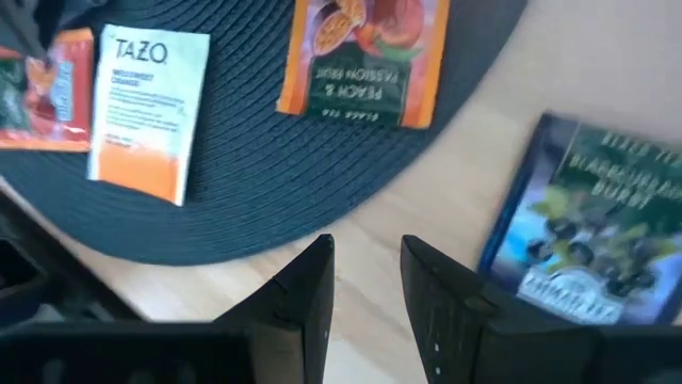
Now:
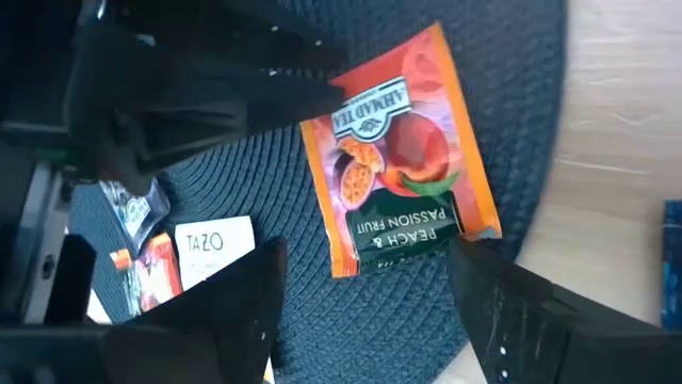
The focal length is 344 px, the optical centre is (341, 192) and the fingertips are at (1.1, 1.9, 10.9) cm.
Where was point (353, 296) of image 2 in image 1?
[292, 135]
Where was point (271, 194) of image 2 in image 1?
[240, 22]
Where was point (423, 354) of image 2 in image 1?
[338, 195]
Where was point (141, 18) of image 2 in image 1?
out of view
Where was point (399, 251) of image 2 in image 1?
[344, 103]
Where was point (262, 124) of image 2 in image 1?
out of view
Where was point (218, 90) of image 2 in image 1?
out of view
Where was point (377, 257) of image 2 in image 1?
[324, 104]
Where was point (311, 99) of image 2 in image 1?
out of view
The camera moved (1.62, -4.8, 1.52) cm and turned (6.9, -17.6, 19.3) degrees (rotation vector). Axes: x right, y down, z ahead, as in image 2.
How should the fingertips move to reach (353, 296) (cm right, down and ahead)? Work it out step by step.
In image 1: (292, 135)
Lens distortion: small
Without the rotation = (292, 135) rotated by (-6.9, 17.6, -19.3) degrees = (388, 178)
Disparity in y = 178 - 296 = -118 px
Pixels from centre = 178 - 192 = -14 px
Depth = (focal length * move down - pixels from centre * move ahead) / disparity = (344 * (-4.8) - (-14) * 1.52) / (-118) = (-1651.2 - (-21.28)) / (-118) = -1629.92 / (-118) = 13.8 cm
Right of the camera = (x - centre x) * depth / focal length = (353 - 341) * 13.8 / 344 = 0.5 cm
Down from the camera = (y - centre y) * depth / focal length = (296 - 192) * 13.8 / 344 = 4.2 cm
From the fingertips = (right, down, depth) - fingertips = (0.5, 4.2, 13.8) - (1.1, 1.9, 10.9) = (-0.6, 2.3, 2.9) cm
Between the fingers? no
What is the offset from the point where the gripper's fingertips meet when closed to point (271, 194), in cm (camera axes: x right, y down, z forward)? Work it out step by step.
In image 1: (240, 22)
Lens distortion: small
Without the rotation = (240, 22) rotated by (-6.9, 17.6, -19.3) degrees = (310, 100)
Disparity in y = 100 - 194 = -94 px
Pixels from centre = 100 - 192 = -92 px
Depth = (focal length * move down - pixels from centre * move ahead) / disparity = (344 * (-4.8) - (-92) * 1.52) / (-94) = (-1651.2 - (-139.84)) / (-94) = -1511.36 / (-94) = 16.1 cm
Right of the camera = (x - centre x) * depth / focal length = (271 - 341) * 16.1 / 344 = -3.3 cm
Down from the camera = (y - centre y) * depth / focal length = (194 - 192) * 16.1 / 344 = 0.1 cm
From the fingertips = (right, down, depth) - fingertips = (-3.3, 0.1, 16.1) - (1.1, 1.9, 10.9) = (-4.4, -1.8, 5.2) cm
Between the fingers? no
